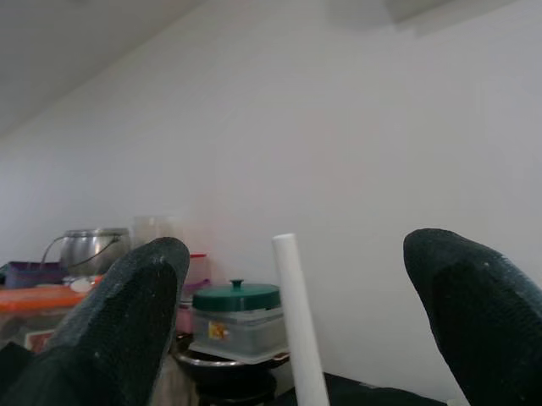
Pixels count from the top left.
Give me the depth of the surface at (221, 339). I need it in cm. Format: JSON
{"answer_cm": 103.5}
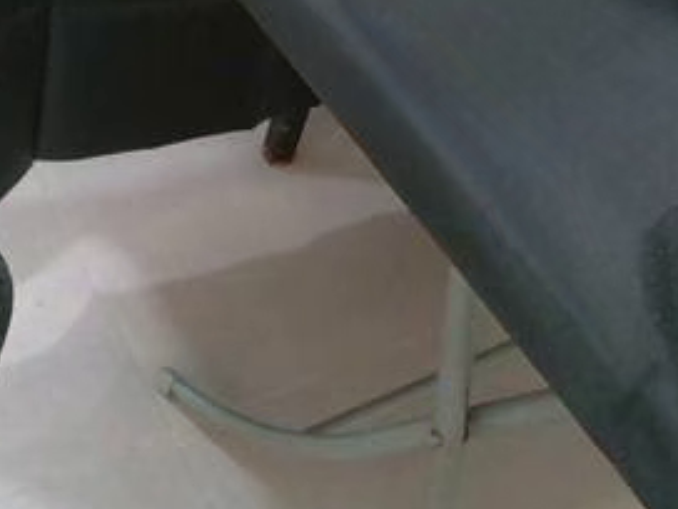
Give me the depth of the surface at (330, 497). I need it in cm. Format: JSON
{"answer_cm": 92.8}
